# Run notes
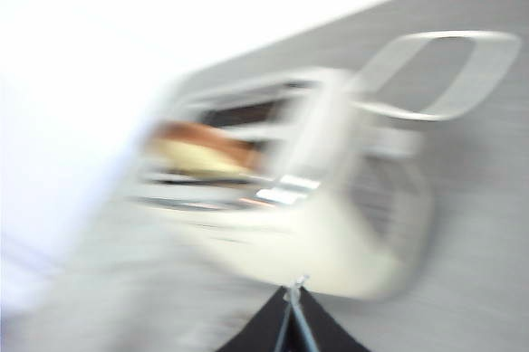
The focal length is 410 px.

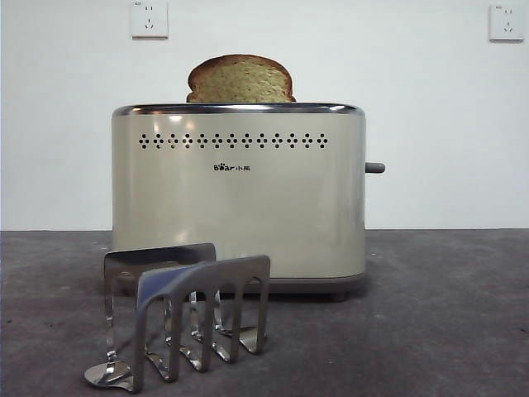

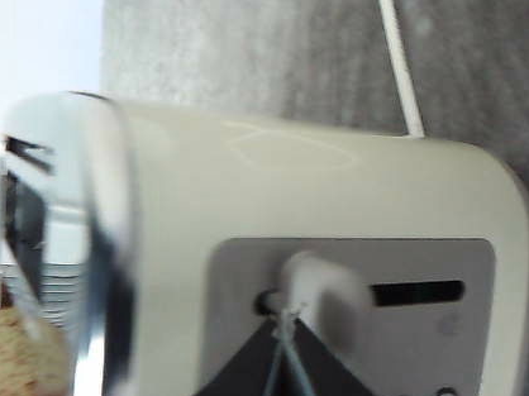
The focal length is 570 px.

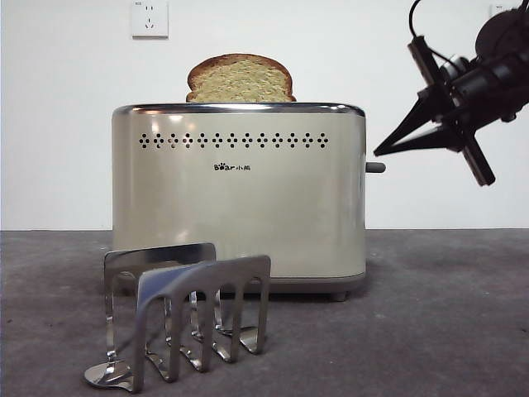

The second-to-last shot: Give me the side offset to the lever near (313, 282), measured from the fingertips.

Taken left-right from the claw, the lever near (313, 282) is located 6 millimetres right.

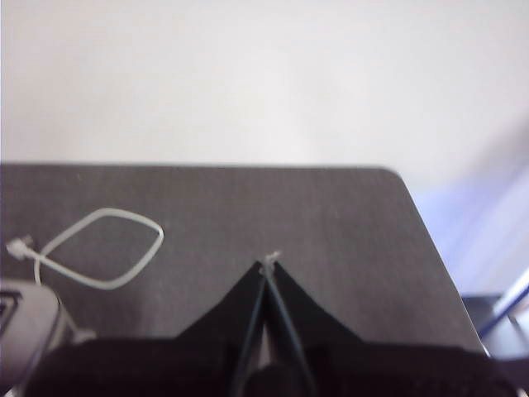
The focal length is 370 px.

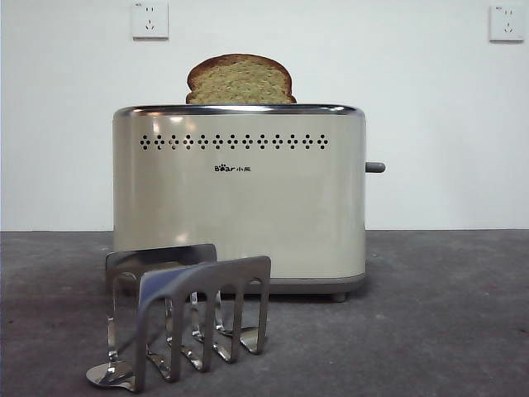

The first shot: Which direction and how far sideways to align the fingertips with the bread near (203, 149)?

For the fingers to line up with the bread near (203, 149), the hand should shift 78 millimetres left.

